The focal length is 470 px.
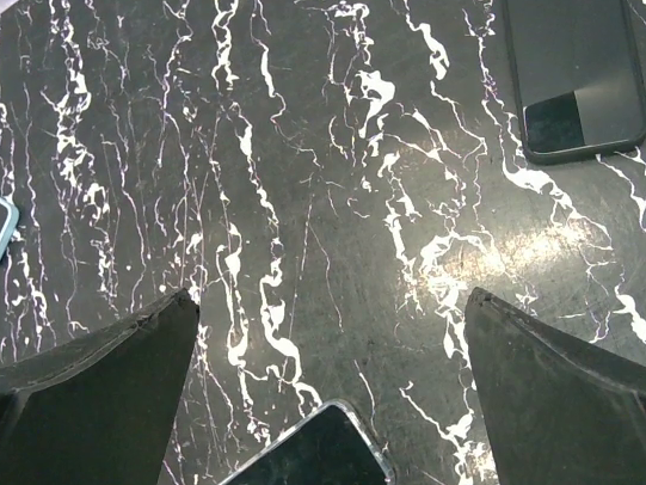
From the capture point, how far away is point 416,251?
34.2cm

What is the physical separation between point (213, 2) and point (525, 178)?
35.2 centimetres

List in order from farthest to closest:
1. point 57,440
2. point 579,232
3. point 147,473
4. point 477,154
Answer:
point 477,154 → point 579,232 → point 147,473 → point 57,440

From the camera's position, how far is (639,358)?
0.903 feet

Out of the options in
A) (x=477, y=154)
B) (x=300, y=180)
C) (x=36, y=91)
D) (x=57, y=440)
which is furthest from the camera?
(x=36, y=91)

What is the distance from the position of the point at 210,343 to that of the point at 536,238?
27.2 centimetres

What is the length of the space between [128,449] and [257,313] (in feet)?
0.94

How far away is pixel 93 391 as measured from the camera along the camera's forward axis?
0.09 meters

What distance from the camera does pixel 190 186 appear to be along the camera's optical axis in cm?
44.0

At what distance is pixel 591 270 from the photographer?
0.961 feet

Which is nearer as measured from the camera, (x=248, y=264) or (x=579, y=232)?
(x=579, y=232)

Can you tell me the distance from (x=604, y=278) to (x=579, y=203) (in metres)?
0.05

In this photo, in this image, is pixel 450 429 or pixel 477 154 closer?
pixel 450 429

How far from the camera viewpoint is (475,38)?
0.35m

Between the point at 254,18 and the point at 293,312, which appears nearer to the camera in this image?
the point at 293,312

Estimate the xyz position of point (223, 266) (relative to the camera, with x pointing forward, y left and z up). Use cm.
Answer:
(41.0, 8.6, -2.1)

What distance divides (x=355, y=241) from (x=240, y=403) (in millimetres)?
161

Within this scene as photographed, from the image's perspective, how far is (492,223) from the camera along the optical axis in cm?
32.2

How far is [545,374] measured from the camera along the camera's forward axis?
0.302 feet

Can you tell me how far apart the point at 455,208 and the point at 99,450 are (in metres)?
0.29

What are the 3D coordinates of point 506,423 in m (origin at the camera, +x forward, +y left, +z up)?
(0.112, -0.044, -0.044)

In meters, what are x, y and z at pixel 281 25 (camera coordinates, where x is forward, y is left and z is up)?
(0.428, 0.038, 0.199)

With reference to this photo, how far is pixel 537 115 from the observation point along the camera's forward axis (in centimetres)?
31.3
